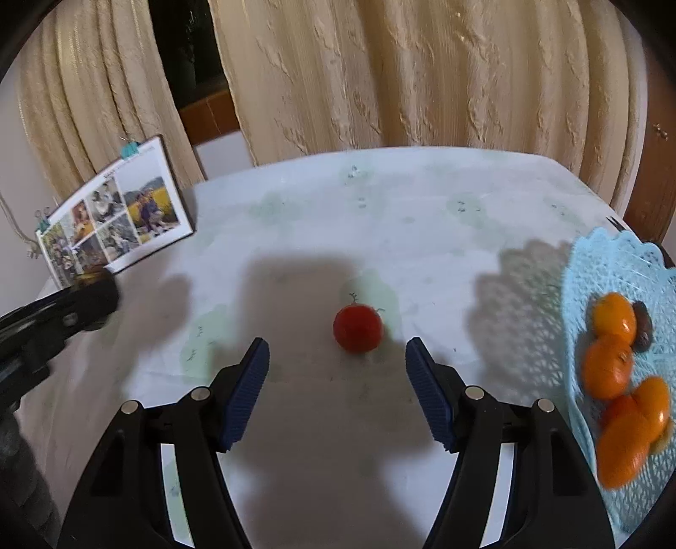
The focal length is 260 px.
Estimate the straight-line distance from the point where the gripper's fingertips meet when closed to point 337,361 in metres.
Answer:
0.025

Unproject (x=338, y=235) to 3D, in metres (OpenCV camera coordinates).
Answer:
(0.003, -0.038, 0.235)

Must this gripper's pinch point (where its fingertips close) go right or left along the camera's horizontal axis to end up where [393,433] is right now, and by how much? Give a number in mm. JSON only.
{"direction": "right", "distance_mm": 28}

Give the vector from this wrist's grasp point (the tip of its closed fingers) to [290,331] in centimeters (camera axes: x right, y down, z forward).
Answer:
(-3.1, 0.0, 4.1)

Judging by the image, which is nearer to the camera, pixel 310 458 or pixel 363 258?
pixel 310 458

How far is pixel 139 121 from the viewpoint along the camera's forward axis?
391mm

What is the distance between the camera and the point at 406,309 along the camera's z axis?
0.548ft

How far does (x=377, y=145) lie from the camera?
1.878 feet

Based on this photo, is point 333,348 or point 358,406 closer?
point 358,406

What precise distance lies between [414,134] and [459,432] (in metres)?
0.523

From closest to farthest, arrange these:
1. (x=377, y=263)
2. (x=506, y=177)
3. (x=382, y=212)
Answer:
(x=377, y=263)
(x=382, y=212)
(x=506, y=177)

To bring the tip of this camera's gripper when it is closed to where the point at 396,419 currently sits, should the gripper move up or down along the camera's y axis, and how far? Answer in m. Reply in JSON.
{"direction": "down", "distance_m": 0.038}

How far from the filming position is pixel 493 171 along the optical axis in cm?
28.5

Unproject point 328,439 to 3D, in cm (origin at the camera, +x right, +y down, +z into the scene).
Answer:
(-0.4, 8.5, 11.7)

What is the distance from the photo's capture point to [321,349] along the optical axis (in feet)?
0.516

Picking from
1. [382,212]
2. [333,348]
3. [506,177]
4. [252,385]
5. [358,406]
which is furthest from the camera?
[506,177]

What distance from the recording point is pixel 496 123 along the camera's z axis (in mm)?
497

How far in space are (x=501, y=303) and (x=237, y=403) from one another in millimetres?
170

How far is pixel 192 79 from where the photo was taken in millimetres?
532

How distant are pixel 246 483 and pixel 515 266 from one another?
0.782 feet

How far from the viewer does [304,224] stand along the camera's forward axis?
0.258 m

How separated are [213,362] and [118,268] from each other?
26.1 centimetres

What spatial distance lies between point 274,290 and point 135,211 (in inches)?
9.50

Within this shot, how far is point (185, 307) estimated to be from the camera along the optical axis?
0.204m

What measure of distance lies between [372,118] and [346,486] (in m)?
0.645

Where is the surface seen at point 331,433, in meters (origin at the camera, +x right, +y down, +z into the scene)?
(-0.002, 0.082, 0.119)

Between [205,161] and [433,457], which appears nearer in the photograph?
[433,457]
